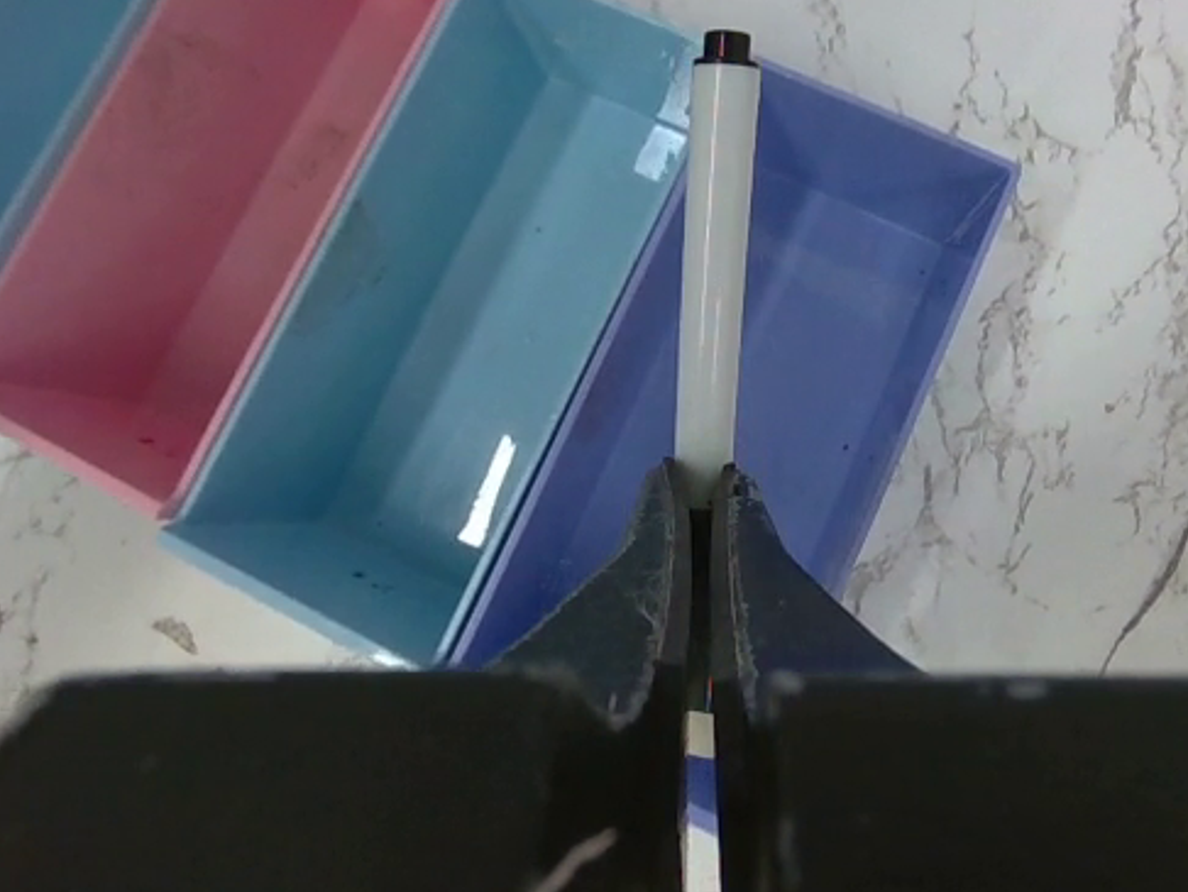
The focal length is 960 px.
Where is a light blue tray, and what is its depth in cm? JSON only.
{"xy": [389, 431], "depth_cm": 29.6}
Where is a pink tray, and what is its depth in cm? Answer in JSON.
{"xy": [106, 353], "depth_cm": 27.8}
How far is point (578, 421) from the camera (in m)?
0.227
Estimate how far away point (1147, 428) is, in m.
0.284
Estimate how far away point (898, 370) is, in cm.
27.8
